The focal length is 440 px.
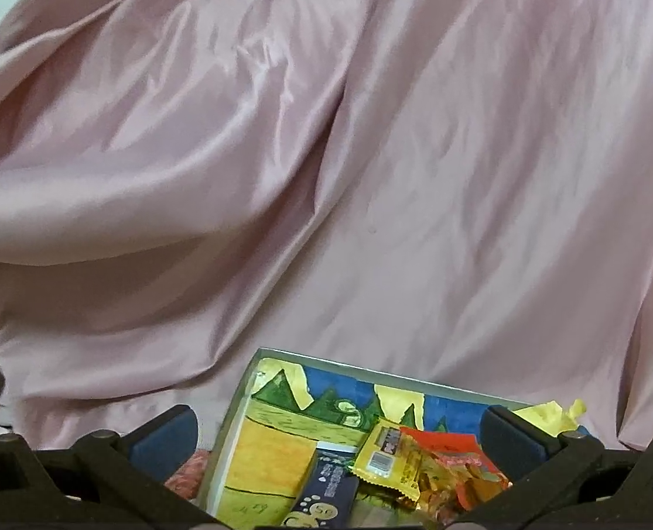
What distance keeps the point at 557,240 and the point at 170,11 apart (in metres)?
0.45

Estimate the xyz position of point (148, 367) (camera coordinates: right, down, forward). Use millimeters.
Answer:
(-148, 83, 335)

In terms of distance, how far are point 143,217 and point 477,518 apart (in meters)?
0.24

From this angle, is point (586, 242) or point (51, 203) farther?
point (586, 242)

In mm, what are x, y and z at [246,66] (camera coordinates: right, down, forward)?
(-71, -176, 356)

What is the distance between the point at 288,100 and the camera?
0.36 metres

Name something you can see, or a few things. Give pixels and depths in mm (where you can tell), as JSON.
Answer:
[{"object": "red packet", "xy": [457, 454], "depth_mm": 308}, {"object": "large pink satin cloth", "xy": [363, 164]}, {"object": "shallow box", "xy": [240, 416]}, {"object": "yellow packet", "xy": [387, 460], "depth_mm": 301}, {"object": "dark blue bar", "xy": [325, 492], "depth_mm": 253}]

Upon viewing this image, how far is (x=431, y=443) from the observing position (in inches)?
12.34

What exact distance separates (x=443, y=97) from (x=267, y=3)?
0.21m

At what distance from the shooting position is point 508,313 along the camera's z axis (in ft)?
1.47

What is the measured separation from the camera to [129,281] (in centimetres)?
30.0

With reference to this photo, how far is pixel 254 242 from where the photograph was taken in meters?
0.34

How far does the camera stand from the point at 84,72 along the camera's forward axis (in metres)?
0.32

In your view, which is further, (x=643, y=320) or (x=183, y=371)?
(x=643, y=320)

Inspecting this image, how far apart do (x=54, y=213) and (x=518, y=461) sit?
24.4 centimetres

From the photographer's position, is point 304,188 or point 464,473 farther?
point 304,188

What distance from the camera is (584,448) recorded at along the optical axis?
79 mm

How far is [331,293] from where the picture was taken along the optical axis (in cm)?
46.6
